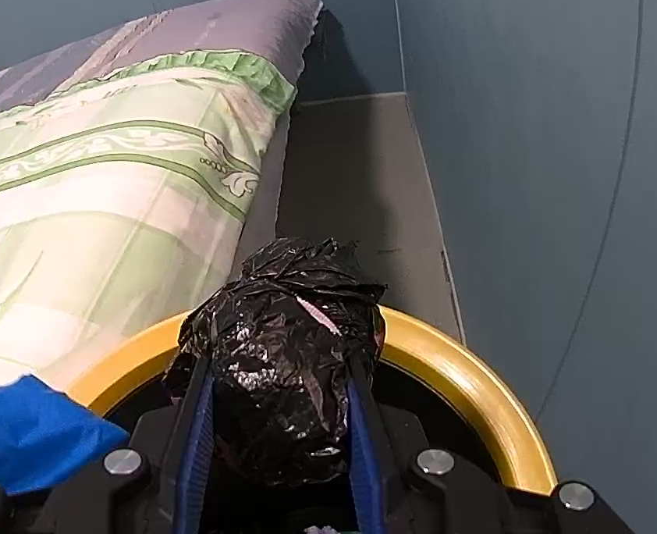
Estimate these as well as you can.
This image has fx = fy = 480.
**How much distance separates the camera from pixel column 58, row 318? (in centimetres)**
32.7

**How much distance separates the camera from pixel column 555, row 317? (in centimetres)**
38.9

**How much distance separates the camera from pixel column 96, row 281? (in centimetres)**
36.1

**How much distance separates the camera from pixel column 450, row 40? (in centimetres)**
72.1

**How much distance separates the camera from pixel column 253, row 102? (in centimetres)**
70.1

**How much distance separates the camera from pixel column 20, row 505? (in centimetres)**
6.5

